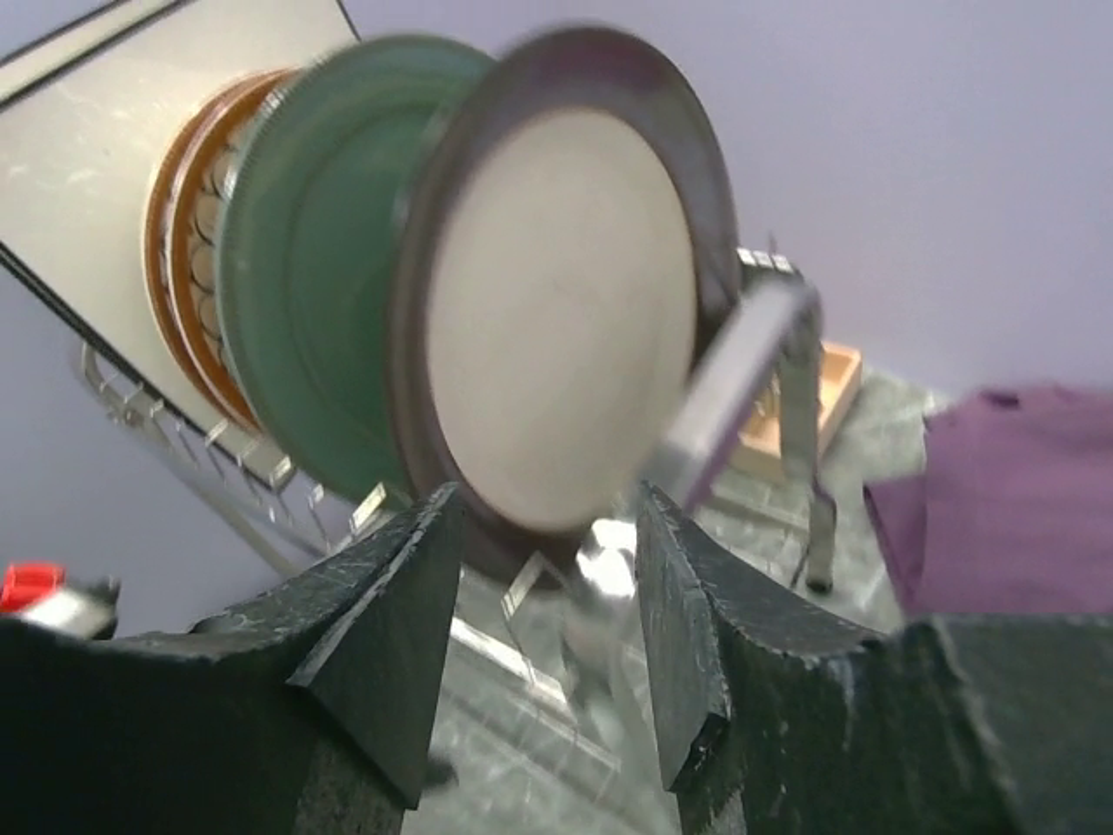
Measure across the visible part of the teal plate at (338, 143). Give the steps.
Actual size ≈ 17.3 cm
Edges: (290, 454), (377, 41)
Size in the image = √((377 - 290)² + (454 - 41)²) = 422 px
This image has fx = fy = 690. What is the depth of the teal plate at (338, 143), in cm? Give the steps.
Depth = focal length × actual size / size in the image = 690 × 17.3 / 422 = 28.3 cm
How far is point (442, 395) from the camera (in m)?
0.23
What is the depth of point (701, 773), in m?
0.07
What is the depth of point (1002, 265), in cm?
60.0
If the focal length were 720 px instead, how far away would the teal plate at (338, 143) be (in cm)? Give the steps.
Depth = focal length × actual size / size in the image = 720 × 17.3 / 422 = 29.5 cm
